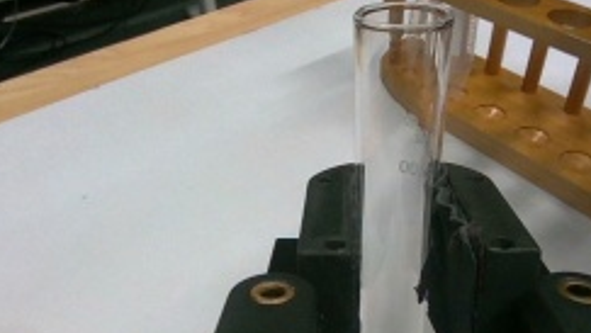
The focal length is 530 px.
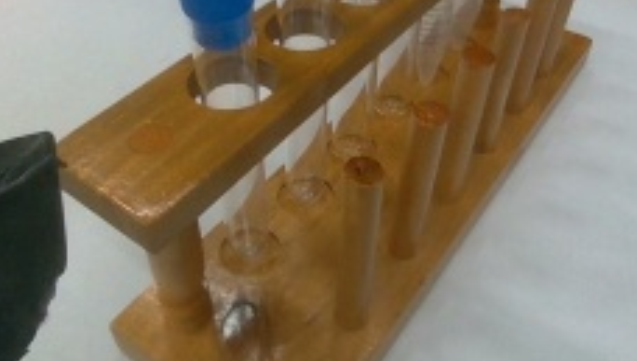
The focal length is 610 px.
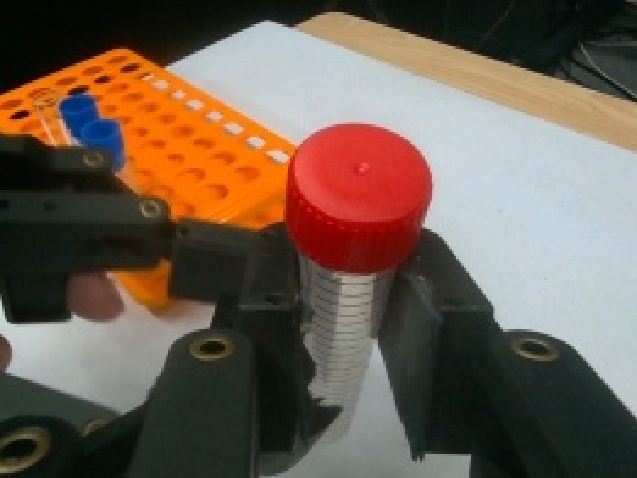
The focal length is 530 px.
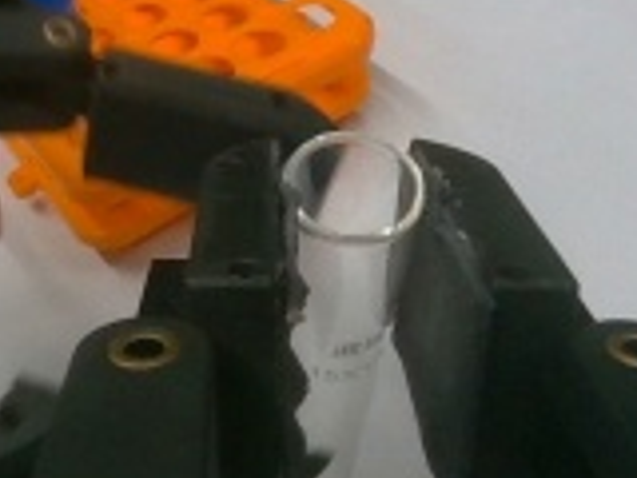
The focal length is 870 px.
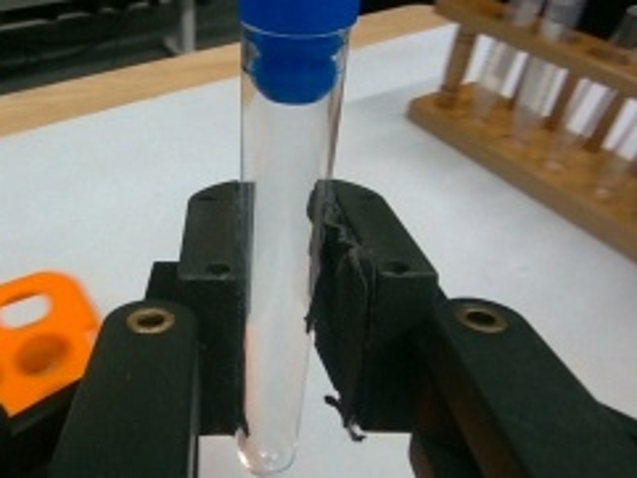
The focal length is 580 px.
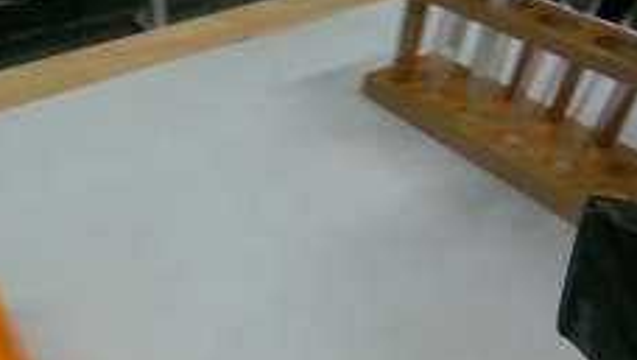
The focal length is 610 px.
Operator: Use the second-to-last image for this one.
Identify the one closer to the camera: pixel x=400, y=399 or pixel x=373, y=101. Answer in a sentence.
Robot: Of the two, pixel x=400, y=399 and pixel x=373, y=101, the one nearest the camera is pixel x=400, y=399.
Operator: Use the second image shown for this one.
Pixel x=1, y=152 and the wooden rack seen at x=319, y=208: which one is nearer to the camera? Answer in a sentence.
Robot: Looking at pixel x=1, y=152 and the wooden rack seen at x=319, y=208, the camera sits closer to pixel x=1, y=152.
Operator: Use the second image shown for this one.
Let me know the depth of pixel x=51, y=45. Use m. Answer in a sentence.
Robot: By my estimate, pixel x=51, y=45 is 0.309 metres from the camera.
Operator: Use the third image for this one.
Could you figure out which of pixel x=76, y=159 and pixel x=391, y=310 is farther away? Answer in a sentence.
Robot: From the camera's viewpoint, the farther of pixel x=76, y=159 and pixel x=391, y=310 is pixel x=76, y=159.
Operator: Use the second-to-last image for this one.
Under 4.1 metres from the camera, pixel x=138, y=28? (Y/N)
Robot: Y
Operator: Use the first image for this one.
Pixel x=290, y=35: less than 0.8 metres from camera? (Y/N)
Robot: Y
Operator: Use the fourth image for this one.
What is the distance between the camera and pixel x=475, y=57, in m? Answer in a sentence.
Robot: The z-distance from the camera to pixel x=475, y=57 is 0.359 metres.
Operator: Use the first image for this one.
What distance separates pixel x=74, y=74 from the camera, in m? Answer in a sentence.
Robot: The range from the camera to pixel x=74, y=74 is 0.447 metres.
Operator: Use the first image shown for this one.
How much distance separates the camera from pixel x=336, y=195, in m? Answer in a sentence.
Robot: From where the picture was taken, pixel x=336, y=195 is about 0.093 metres away.
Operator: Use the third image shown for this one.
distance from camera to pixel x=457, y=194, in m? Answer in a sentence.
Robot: The estimated depth of pixel x=457, y=194 from the camera is 0.349 metres.
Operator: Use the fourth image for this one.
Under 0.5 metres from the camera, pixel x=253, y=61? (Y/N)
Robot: Y
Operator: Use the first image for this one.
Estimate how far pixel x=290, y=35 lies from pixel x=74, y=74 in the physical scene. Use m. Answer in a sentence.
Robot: In the real scene, pixel x=74, y=74 and pixel x=290, y=35 are separated by 0.177 metres, point to point.
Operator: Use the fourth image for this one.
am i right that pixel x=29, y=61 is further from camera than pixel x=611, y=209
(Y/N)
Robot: N
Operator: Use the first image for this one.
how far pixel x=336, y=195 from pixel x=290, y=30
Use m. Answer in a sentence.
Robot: Between pixel x=336, y=195 and pixel x=290, y=30, the distance is 0.369 metres.
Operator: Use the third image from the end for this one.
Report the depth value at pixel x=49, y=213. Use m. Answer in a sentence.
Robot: Pixel x=49, y=213 lies at roughly 0.315 metres from the camera.
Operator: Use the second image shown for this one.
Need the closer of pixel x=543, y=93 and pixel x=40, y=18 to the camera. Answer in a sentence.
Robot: Comparing how far pixel x=543, y=93 and pixel x=40, y=18 are from the camera, the nearer is pixel x=543, y=93.
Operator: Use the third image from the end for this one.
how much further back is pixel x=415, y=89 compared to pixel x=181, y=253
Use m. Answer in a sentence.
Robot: With pixel x=181, y=253 set to zero depth, pixel x=415, y=89 sits at 0.048 metres.
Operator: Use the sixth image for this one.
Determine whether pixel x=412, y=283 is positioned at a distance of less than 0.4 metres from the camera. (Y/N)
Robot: Y
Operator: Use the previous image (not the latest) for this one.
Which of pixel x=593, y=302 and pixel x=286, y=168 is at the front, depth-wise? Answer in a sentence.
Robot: Depth-wise, of pixel x=593, y=302 and pixel x=286, y=168, the nearer is pixel x=286, y=168.
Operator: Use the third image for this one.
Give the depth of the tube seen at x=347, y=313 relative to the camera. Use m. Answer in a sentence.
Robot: The estimated depth of the tube seen at x=347, y=313 from the camera is 0.089 metres.
